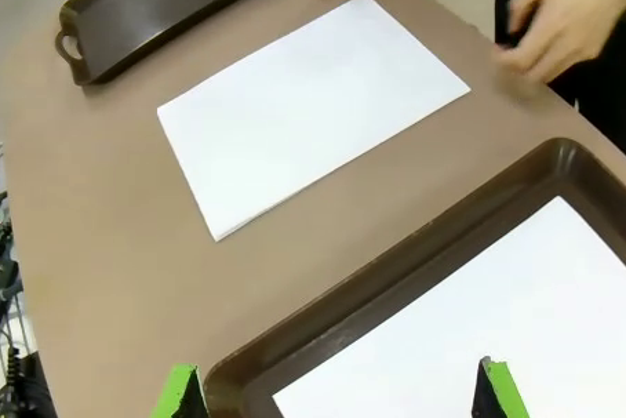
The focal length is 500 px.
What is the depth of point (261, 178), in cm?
48.9
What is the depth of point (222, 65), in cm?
58.4
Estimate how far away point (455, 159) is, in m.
0.450
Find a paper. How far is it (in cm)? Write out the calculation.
Location: (268, 126)
Opposite edges: (185, 175), (415, 39)
Apparent size = sqrt((415 - 185)^2 + (175 - 39)^2) = 267 px
Physical size: about 29.6 cm
Distance from the camera = focal length * physical size / apparent size = 500 * 29.6 / 267 = 55.4 cm
